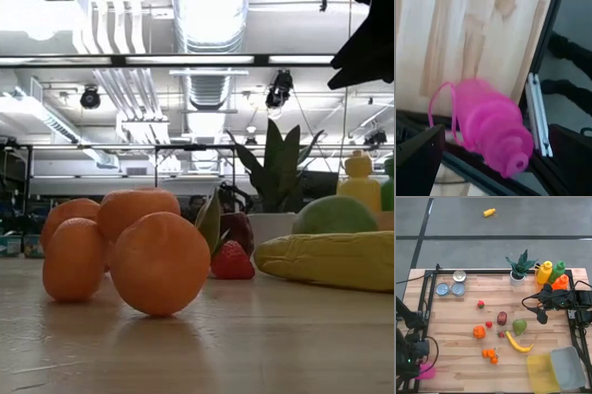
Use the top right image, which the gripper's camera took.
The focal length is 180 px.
Along the tool axis, the pink bottle at column 491, row 128 sits beyond the tool tip by 53 mm.
